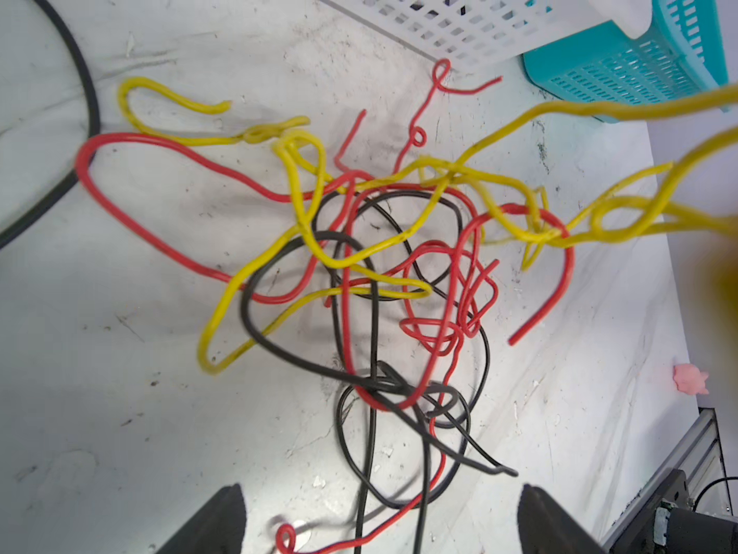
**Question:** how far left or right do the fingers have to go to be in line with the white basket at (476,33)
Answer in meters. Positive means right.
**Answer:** 0.06

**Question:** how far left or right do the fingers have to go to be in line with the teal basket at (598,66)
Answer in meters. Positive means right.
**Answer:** 0.18

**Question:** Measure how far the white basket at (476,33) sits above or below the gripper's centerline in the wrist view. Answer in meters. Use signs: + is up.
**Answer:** 0.13

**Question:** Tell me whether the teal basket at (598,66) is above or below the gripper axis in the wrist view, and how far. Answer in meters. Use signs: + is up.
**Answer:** 0.12

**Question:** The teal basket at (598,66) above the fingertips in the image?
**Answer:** yes

